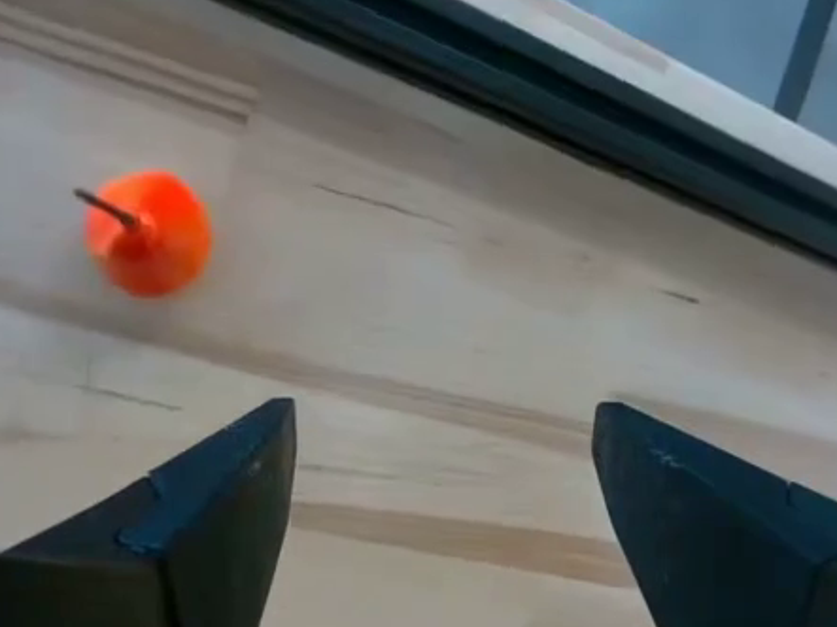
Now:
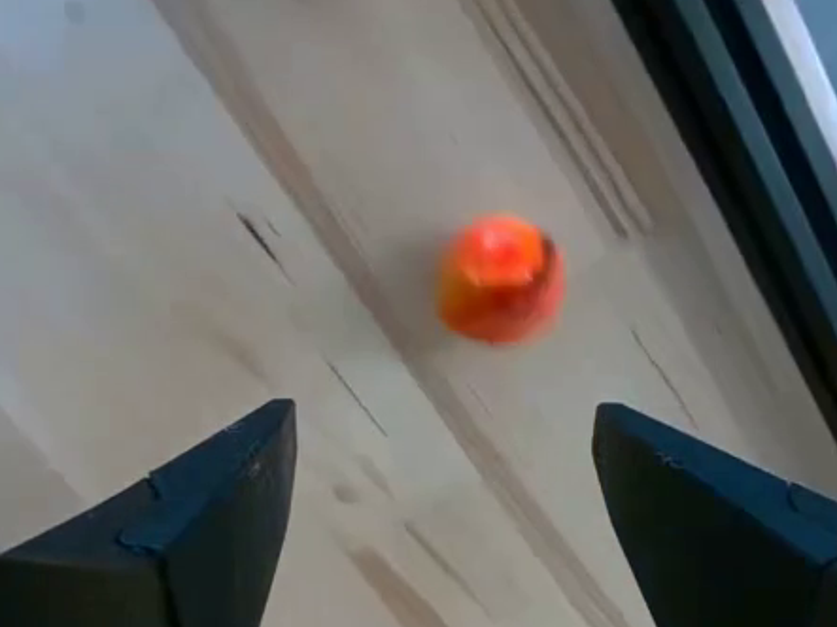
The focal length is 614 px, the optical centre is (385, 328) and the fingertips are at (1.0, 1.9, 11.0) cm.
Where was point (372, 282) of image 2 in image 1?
[59, 302]
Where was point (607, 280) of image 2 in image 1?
[258, 162]
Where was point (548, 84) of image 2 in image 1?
[74, 45]
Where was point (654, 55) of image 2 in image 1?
out of view
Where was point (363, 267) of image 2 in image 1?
[41, 296]
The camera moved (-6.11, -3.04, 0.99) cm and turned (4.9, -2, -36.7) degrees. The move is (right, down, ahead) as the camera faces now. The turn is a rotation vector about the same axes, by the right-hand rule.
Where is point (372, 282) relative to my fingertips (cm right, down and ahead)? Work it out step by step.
Match in image 1: (59, 302)
Lens distortion: small
Without the rotation = (59, 302) rotated by (-4.9, 2, 36.7) degrees = (150, 173)
Parallax in x = 150 - 372 = -222 px
Pixels from centre = 150 - 385 = -235 px
Depth = (focal length * move right - pixels from centre * move ahead) / parallax = (614 * (-6.11) - (-235) * 0.99) / (-222) = (-3751.54 - (-232.65)) / (-222) = -3518.89 / (-222) = 15.9 cm
Right of the camera = (x - centre x) * depth / focal length = (372 - 385) * 15.9 / 614 = -0.3 cm
Down from the camera = (y - centre y) * depth / focal length = (282 - 328) * 15.9 / 614 = -1.2 cm
Offset = (right, down, depth) - fingertips = (-0.3, -1.2, 15.9) - (1.0, 1.9, 11.0) = (-1.3, -3.1, 4.9) cm
Between the fingers? no
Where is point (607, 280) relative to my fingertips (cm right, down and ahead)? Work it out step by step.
Match in image 1: (258, 162)
Lens distortion: small
Without the rotation = (258, 162) rotated by (-4.9, 2, 36.7) degrees = (386, 179)
Parallax in x = 386 - 607 = -221 px
Pixels from centre = 386 - 385 = 1 px
Depth = (focal length * move right - pixels from centre * move ahead) / parallax = (614 * (-6.11) - 1 * 0.99) / (-221) = (-3751.54 - 0.99) / (-221) = -3752.53 / (-221) = 17.0 cm
Right of the camera = (x - centre x) * depth / focal length = (607 - 385) * 17.0 / 614 = 6.1 cm
Down from the camera = (y - centre y) * depth / focal length = (280 - 328) * 17.0 / 614 = -1.3 cm
Offset = (right, down, depth) - fingertips = (6.1, -1.3, 17.0) - (1.0, 1.9, 11.0) = (5.1, -3.2, 6.0) cm
Between the fingers? no
